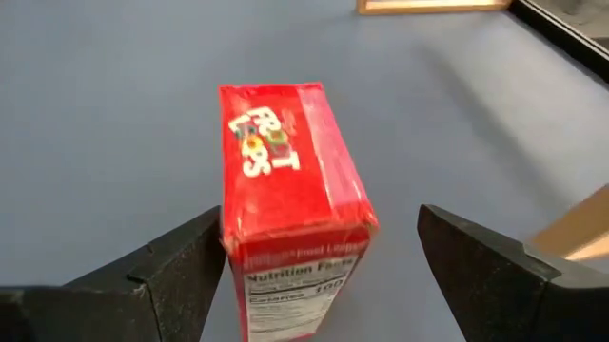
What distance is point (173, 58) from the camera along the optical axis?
34.5 cm

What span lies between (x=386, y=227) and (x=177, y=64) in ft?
0.916

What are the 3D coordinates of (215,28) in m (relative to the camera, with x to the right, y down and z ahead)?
(-0.110, -0.181, 0.393)

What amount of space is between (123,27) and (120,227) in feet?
0.947

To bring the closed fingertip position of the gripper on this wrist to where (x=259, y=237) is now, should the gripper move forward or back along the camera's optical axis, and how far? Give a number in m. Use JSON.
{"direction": "back", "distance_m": 0.030}

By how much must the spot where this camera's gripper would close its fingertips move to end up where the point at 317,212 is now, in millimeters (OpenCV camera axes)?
(-6, -7, -25)

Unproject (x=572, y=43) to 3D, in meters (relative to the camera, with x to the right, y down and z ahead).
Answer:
(0.369, -0.171, 0.416)

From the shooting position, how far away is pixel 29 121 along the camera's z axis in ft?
0.887

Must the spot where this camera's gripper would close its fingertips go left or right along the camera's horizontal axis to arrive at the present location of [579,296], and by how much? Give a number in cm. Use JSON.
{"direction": "right", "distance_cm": 3.6}

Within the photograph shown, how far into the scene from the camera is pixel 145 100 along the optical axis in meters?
0.299

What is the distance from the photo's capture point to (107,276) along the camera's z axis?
6.1 cm

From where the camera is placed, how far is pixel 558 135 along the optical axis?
0.308 metres

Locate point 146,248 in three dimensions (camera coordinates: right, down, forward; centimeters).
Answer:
(-3.7, 1.9, 7.4)

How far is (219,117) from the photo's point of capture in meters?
0.291

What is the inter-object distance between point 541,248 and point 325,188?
20.2 centimetres

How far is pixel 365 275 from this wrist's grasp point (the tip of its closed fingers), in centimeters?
11.3

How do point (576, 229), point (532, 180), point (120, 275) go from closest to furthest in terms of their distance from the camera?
point (120, 275), point (576, 229), point (532, 180)

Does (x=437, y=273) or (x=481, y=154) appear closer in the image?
(x=437, y=273)

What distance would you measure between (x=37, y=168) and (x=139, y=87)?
4.57 inches

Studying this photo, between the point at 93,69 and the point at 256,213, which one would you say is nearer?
the point at 256,213

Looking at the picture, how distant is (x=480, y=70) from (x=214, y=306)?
0.389 metres

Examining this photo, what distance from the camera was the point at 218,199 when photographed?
23.3 centimetres

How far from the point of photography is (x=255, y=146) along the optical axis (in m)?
0.098

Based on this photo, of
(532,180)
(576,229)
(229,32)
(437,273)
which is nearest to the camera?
(437,273)

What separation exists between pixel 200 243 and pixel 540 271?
0.251ft

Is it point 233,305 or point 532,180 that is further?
point 532,180

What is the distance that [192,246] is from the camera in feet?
0.252
